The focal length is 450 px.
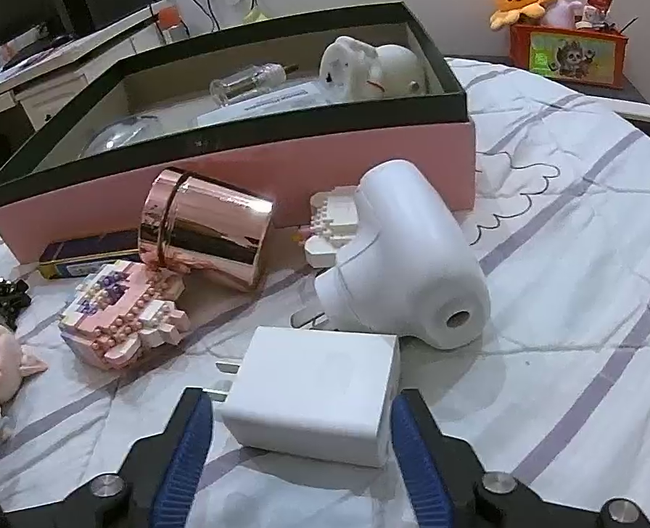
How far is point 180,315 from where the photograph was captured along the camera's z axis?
6.74 inches

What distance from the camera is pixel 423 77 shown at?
0.272 meters

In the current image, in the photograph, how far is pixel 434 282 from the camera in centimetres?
13.0

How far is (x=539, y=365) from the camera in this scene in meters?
0.140

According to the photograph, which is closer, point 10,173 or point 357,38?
point 10,173

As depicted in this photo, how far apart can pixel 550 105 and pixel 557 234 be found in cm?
14.4

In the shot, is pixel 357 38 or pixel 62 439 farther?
pixel 357 38

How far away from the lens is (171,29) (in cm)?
127.6

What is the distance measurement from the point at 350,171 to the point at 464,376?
10.3 centimetres

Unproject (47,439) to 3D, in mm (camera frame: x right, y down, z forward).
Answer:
(-112, 71, 146)

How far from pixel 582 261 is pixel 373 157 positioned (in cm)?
10.2

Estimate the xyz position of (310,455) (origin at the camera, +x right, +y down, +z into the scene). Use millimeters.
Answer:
(-4, 59, 130)

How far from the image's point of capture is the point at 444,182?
200 millimetres

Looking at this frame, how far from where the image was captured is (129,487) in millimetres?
71

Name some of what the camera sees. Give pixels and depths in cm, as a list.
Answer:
- white plug-in charger (315,397): 12.6 cm

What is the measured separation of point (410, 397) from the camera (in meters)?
0.108

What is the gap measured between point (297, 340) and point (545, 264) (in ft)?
0.360

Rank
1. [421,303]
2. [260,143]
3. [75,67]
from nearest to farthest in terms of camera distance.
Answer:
[421,303] → [260,143] → [75,67]
